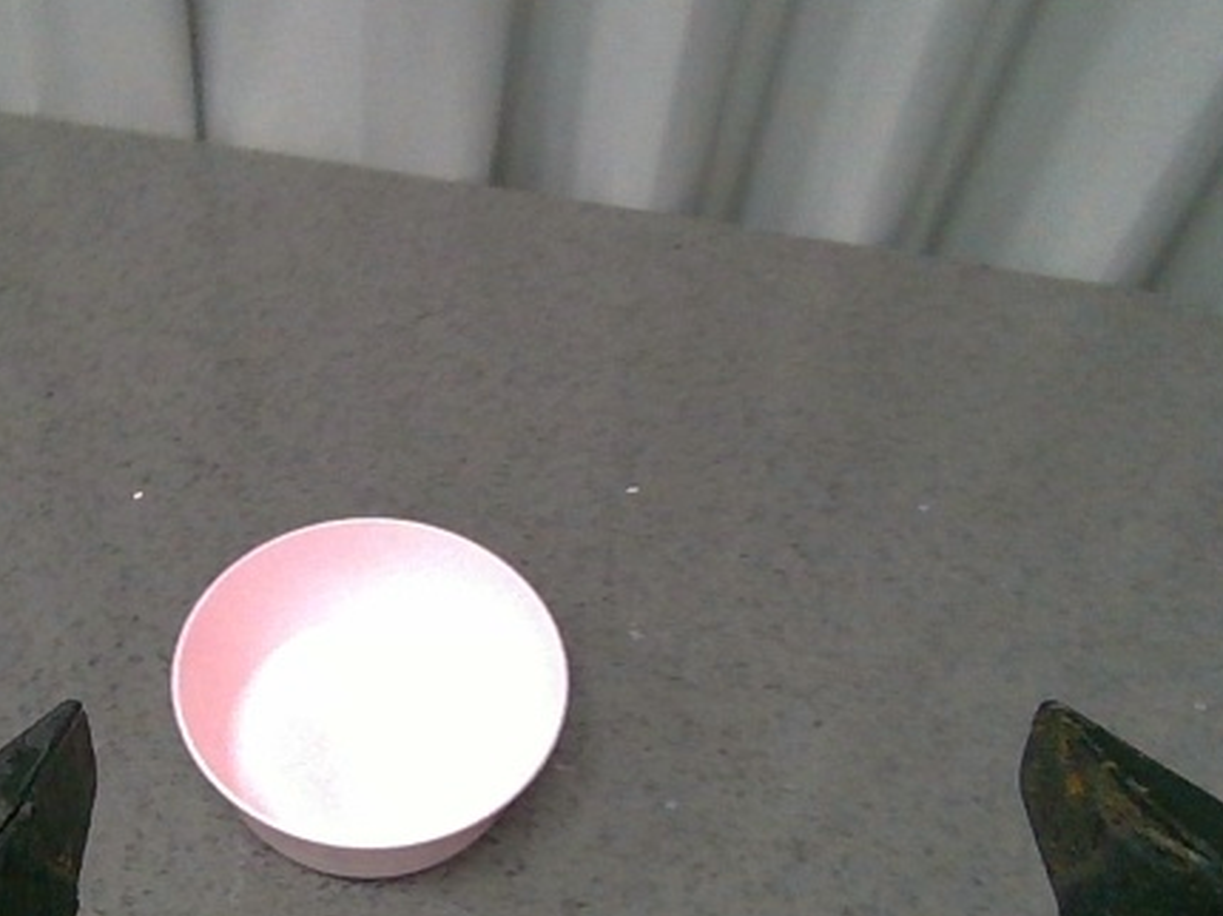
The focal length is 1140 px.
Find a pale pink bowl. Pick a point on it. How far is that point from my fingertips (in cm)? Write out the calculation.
Where the fingertips would meet: pixel (534, 732), depth ≈ 10.0 cm
Pale pink bowl: pixel (371, 678), depth ≈ 39.8 cm
Forward = object depth - fingertip depth = 39.8 - 10.0 = 29.8 cm
Right of the fingertips ≈ -3.4 cm
Down from the fingertips ≈ 4.8 cm
Total distance = √(forward² + right² + down²) = √(29.8² + (-3.4)² + 4.8²) = 30.4 cm
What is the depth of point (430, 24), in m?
0.591
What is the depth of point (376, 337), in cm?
54.0
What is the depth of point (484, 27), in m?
0.593
